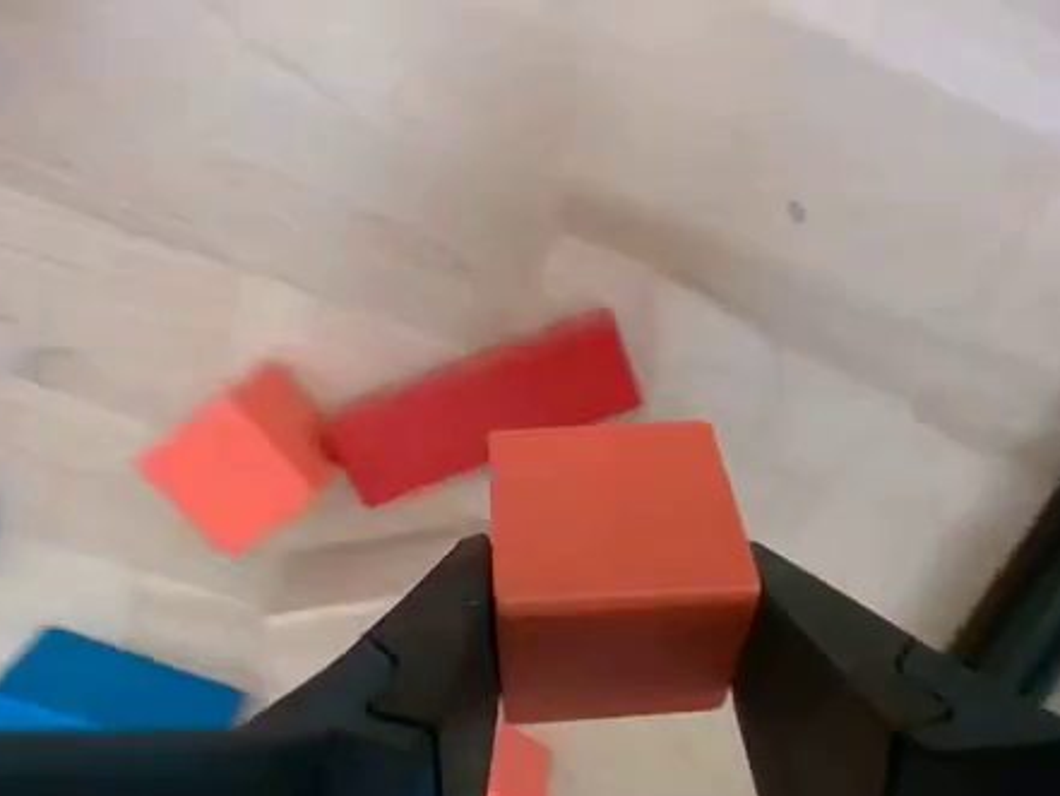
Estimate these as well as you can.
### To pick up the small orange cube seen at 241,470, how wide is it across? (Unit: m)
0.039 metres

